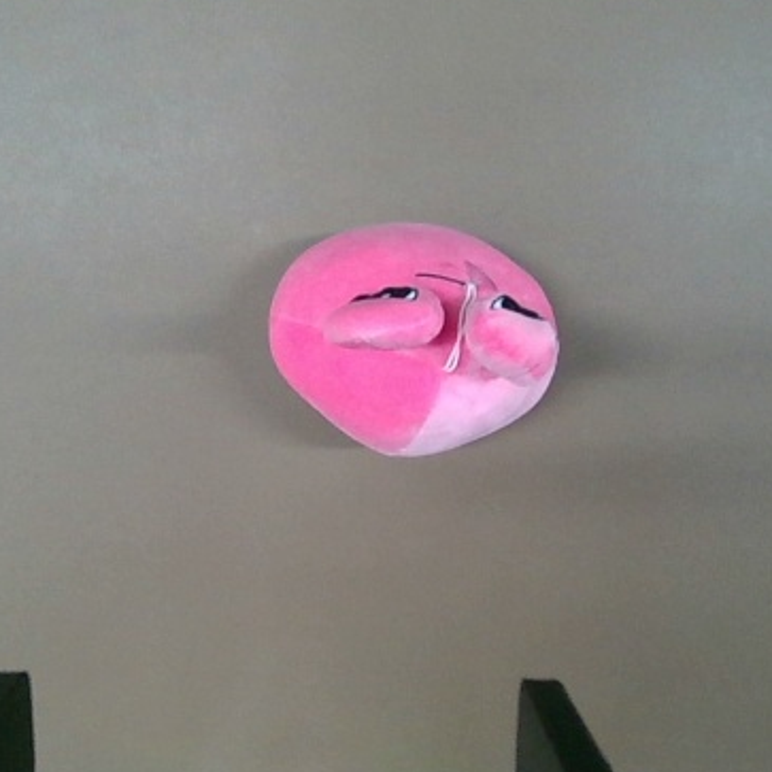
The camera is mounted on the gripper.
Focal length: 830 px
Question: Say whether the pink toy is less than 0.1 meters from the pincer tips.
(1) No (2) Yes
Answer: (1)

